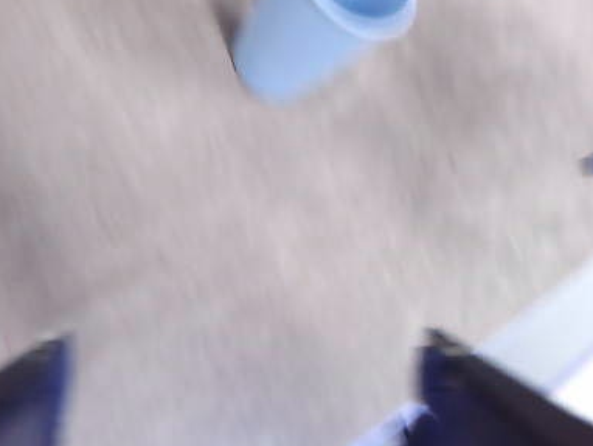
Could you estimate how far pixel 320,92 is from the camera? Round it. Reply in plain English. Pixel 320,92 sits 0.51 m from the camera.
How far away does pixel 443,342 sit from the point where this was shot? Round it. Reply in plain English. The photo places pixel 443,342 at a depth of 0.14 m.
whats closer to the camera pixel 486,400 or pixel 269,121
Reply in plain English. Between pixel 486,400 and pixel 269,121, the one closer to the camera is pixel 486,400.
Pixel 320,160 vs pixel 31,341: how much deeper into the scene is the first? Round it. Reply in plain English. Pixel 320,160 sits deeper in the scene than pixel 31,341, by 0.14 m.
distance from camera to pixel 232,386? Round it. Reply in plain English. The photo places pixel 232,386 at a depth of 0.39 m.
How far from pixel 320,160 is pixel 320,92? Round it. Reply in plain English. Between pixel 320,92 and pixel 320,160, the distance is 0.06 m.
